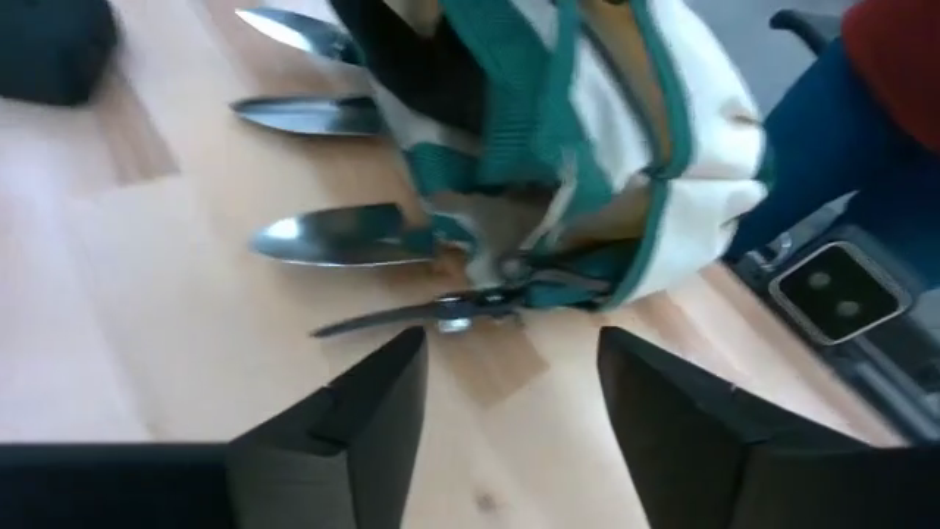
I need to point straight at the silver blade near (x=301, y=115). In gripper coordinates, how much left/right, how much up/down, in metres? 0.097 to the left / 0.047 up
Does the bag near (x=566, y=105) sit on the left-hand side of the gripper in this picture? Nope
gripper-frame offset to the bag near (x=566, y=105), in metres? 0.015 to the right / 0.053 up / 0.042 forward
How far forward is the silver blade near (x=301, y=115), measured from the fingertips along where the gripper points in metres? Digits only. 0.153
